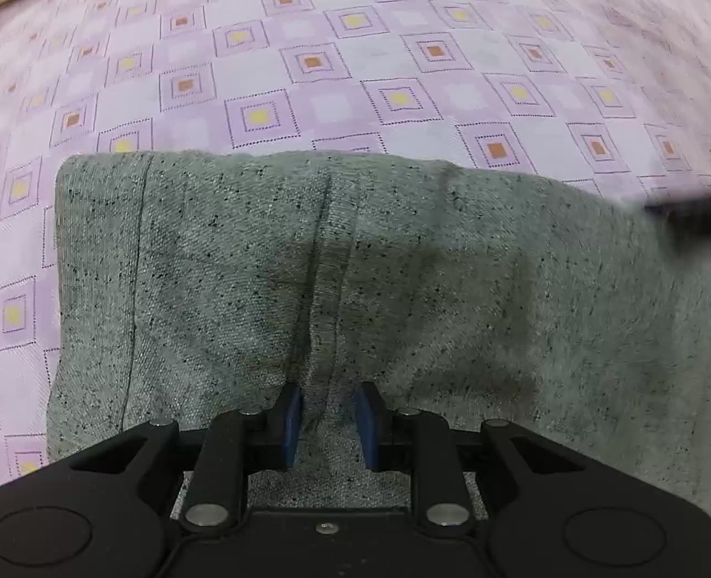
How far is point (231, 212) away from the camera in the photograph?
144 millimetres

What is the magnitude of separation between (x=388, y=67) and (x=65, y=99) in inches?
8.42

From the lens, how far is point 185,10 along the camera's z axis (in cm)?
23.1

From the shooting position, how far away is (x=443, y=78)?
0.222 meters

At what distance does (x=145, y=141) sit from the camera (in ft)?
0.638

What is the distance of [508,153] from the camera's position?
8.24 inches

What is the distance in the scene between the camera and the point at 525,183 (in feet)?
0.506

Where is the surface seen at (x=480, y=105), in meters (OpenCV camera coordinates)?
(0.076, -0.109, 0.218)

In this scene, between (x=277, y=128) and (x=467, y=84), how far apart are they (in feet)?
0.391

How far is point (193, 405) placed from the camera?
14.1 centimetres

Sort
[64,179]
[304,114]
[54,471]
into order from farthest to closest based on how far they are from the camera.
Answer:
[304,114] > [64,179] > [54,471]

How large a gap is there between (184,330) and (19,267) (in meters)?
0.120

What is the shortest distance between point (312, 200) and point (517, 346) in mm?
97

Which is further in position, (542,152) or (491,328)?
(542,152)

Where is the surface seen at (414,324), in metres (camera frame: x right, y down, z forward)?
(0.022, 0.013, 0.150)

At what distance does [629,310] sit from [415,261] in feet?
0.359

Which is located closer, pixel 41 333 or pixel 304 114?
pixel 41 333

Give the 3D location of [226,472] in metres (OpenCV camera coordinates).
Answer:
(-0.025, 0.036, 0.072)

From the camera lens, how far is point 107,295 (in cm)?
14.3

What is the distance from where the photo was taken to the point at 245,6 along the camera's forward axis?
0.234 meters

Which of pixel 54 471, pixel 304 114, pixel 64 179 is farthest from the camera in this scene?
pixel 304 114

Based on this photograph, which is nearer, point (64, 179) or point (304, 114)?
point (64, 179)

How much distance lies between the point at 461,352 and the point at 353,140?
12.0 centimetres
